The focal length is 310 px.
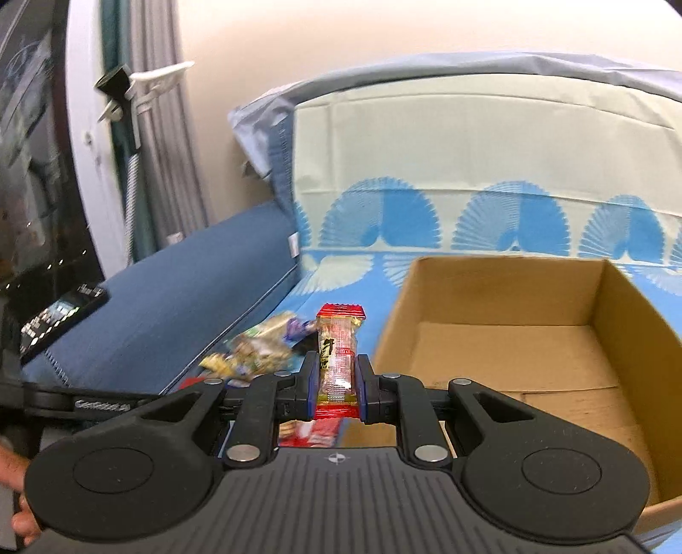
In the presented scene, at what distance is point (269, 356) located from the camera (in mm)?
405

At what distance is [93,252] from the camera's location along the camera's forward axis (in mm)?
927

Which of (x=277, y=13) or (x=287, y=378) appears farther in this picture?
(x=277, y=13)

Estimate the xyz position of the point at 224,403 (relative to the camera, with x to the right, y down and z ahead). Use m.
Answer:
(-0.033, 0.034, 0.084)

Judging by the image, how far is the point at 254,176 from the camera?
0.825 meters

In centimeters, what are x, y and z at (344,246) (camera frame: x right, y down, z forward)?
(1.8, -8.8, 73.4)

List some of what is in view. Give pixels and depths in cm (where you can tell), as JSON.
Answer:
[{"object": "open brown cardboard box", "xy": [503, 341], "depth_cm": 37.3}, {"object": "slim clear-and-red snack bar", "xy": [338, 362]}]

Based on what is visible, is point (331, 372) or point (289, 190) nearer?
point (331, 372)

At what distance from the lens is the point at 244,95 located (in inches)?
34.10

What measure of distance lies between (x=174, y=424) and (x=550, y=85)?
81.8 centimetres

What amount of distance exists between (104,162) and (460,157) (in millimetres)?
1098

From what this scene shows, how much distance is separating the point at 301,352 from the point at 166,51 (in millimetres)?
1096

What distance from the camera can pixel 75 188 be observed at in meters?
0.835

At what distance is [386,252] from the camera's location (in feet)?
2.309

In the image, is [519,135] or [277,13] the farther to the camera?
[277,13]

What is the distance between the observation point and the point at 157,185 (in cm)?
78.4

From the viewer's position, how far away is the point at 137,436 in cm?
5.5

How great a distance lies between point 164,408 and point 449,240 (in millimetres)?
658
